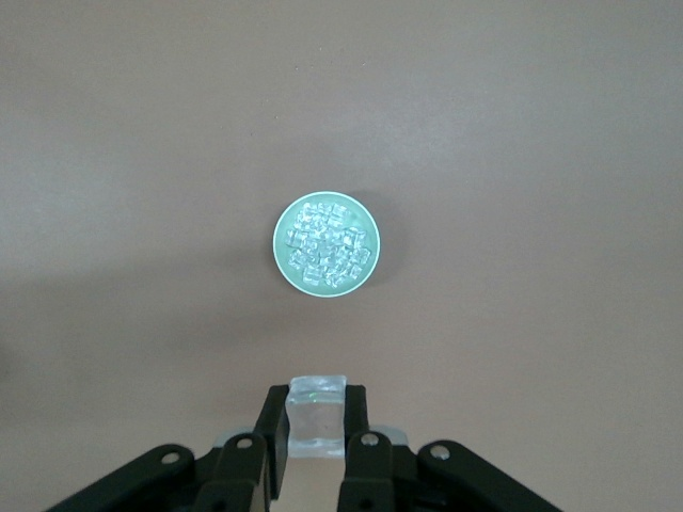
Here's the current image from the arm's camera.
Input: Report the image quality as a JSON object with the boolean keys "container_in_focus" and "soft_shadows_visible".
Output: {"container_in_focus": true, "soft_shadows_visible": true}
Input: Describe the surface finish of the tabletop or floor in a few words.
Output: Smooth, plain and slightly glossy
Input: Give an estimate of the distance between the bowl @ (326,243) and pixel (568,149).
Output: ~34.5 cm
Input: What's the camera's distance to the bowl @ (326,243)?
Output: Looks like 54.9 cm.
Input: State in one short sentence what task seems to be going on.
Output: A gripper holding a clear block seems to be approaching a small round container of clear, ice-like pieces.
